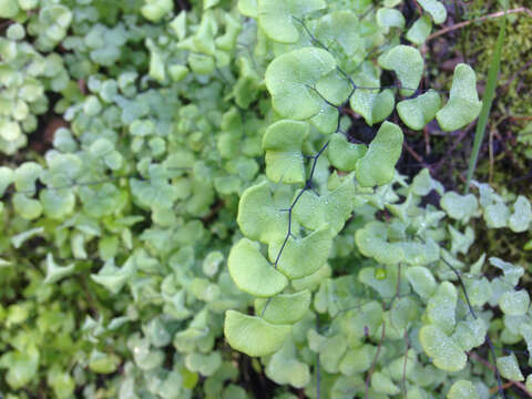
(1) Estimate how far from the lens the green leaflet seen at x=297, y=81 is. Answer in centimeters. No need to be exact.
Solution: That's 13 centimeters.
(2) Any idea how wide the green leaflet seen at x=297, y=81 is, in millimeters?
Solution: Probably around 16 millimeters.
